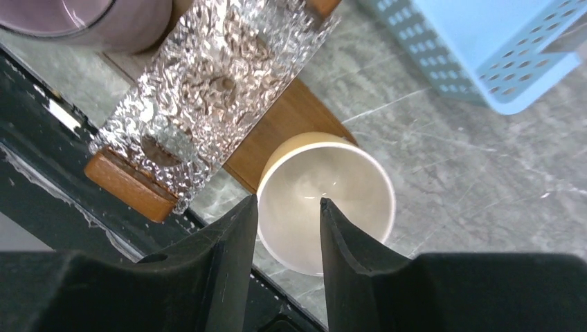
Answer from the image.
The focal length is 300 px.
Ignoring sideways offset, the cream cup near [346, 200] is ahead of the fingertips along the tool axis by four centimetres.
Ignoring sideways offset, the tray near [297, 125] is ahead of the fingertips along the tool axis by eleven centimetres.
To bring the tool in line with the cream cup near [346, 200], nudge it right.
